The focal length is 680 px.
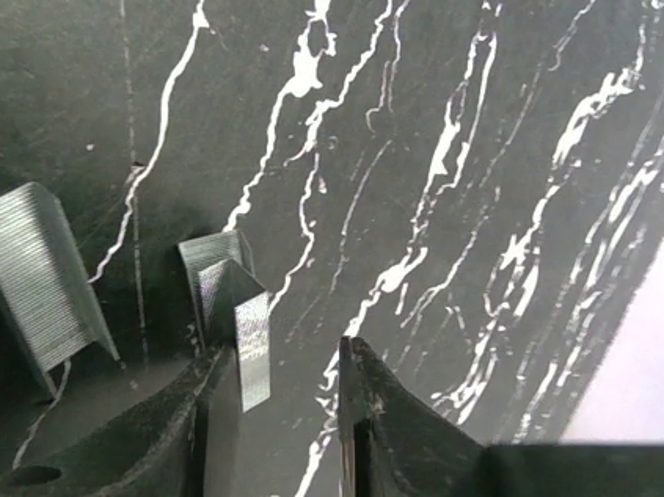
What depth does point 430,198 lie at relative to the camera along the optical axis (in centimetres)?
19.8

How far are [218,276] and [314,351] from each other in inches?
2.04

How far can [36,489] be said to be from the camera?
2.57 inches

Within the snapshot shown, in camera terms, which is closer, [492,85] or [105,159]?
[105,159]

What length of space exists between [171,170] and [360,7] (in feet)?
0.17

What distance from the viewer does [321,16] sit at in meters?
0.13

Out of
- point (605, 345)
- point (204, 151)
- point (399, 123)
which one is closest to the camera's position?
point (204, 151)

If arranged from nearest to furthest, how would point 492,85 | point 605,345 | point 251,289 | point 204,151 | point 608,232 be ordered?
point 204,151 < point 251,289 < point 492,85 < point 608,232 < point 605,345

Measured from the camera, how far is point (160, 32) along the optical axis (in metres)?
0.11

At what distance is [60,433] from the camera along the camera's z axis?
12.9 cm

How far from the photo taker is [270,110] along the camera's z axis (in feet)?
0.44

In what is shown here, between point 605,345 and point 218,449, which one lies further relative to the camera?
point 605,345

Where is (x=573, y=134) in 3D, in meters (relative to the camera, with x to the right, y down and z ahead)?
(0.091, -0.043, 0.261)

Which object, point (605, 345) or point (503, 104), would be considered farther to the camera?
point (605, 345)

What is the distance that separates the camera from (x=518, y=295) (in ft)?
0.96

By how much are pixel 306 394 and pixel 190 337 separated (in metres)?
0.06

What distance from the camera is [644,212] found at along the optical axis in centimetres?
39.3

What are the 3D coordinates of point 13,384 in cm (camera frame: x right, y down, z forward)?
(-5.5, 2.4, 11.6)

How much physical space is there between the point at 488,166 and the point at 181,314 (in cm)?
11.9

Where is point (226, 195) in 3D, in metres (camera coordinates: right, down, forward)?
(-0.021, -0.011, 0.136)

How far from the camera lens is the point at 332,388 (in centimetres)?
20.3

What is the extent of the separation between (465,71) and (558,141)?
0.08 metres

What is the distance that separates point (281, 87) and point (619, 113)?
0.20 meters
